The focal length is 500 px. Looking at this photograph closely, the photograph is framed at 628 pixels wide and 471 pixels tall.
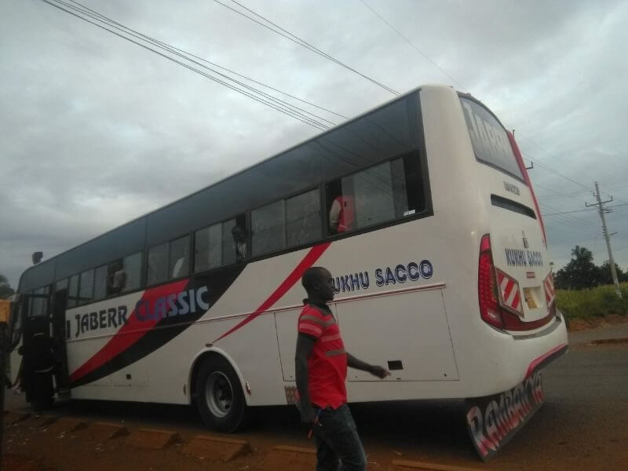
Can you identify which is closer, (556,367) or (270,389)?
(270,389)

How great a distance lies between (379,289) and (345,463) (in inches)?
84.1

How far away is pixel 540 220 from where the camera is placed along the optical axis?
6008 mm

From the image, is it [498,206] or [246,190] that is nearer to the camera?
[498,206]

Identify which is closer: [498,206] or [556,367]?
[498,206]

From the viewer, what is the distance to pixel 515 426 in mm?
4992

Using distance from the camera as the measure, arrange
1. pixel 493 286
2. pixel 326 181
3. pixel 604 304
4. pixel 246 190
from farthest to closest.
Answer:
pixel 604 304
pixel 246 190
pixel 326 181
pixel 493 286

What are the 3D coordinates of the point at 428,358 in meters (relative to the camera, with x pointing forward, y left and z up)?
(4.43, -1.02, -1.10)

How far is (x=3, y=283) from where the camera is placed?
40625 millimetres

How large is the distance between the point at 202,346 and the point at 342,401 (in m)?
4.22

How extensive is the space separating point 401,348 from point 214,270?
3.15 m

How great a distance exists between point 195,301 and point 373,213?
3293 millimetres

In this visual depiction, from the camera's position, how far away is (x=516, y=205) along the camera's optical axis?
5.29 metres

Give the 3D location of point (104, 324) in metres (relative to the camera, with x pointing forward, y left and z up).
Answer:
(8.91, 3.77, -1.60)

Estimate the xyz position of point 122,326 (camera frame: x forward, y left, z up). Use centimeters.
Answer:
(845, 326, -156)

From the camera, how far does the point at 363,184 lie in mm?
5160

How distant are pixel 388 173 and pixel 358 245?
779 mm

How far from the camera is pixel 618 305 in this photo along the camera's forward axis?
1023 inches

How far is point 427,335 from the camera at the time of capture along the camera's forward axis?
14.6 ft

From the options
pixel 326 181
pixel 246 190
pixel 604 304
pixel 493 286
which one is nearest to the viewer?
pixel 493 286

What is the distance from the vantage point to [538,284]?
5.22m

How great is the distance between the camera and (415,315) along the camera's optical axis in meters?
4.55

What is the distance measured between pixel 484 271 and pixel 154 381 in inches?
220
